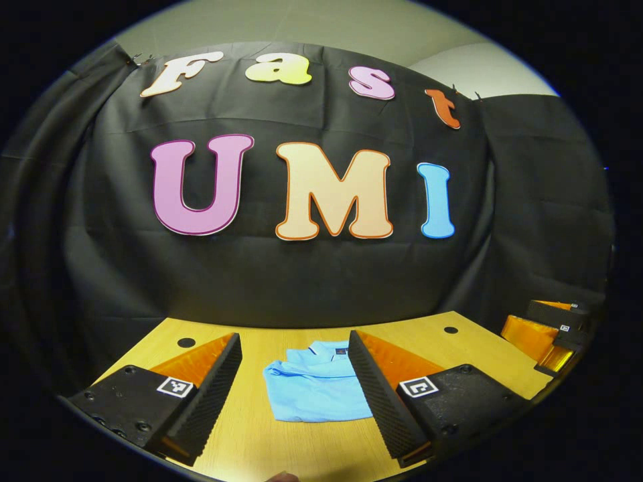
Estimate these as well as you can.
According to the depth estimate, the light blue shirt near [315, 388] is 32.6cm from the camera.
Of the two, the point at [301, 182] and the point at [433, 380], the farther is the point at [301, 182].
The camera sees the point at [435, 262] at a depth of 65.1cm.
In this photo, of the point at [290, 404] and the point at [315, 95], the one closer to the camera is the point at [290, 404].
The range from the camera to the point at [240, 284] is 54.5cm.
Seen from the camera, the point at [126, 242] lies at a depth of 44.9cm.
